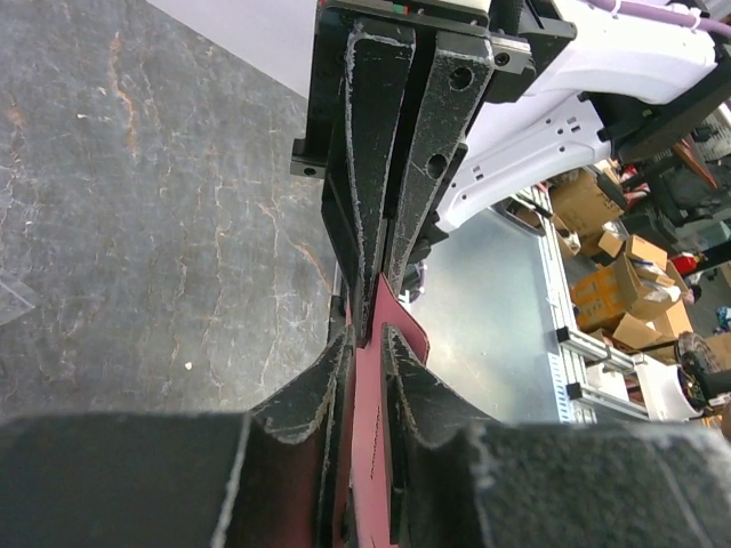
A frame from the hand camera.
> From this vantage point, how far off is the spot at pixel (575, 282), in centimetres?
Around 277.2 cm.
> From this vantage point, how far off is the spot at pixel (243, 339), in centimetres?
Around 47.6 cm.
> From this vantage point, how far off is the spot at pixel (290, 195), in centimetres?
Around 60.3 cm.
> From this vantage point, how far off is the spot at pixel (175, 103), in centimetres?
Around 54.7 cm.
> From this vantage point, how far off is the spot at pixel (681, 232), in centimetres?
Around 353.5 cm.
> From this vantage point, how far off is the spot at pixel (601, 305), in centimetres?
Around 240.4 cm.
